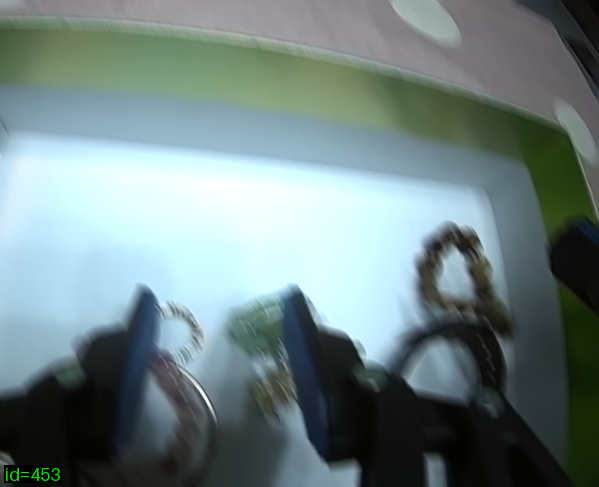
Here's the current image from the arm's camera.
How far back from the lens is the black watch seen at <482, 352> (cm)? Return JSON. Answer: {"answer_cm": 18}
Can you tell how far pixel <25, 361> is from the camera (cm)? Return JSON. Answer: {"answer_cm": 12}
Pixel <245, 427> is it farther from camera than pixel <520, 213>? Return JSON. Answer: {"answer": false}
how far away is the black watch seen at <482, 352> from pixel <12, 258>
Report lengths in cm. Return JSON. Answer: {"answer_cm": 22}
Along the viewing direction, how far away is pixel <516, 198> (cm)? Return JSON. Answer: {"answer_cm": 21}
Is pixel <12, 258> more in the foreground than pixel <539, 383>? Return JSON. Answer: {"answer": true}
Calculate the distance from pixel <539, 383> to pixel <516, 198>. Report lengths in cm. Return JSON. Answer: {"answer_cm": 10}
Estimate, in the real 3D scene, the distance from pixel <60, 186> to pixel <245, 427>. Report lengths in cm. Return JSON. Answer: {"answer_cm": 13}
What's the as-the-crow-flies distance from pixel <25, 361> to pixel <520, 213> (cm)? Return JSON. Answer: {"answer_cm": 25}
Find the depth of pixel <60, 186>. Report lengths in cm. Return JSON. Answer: {"answer_cm": 15}
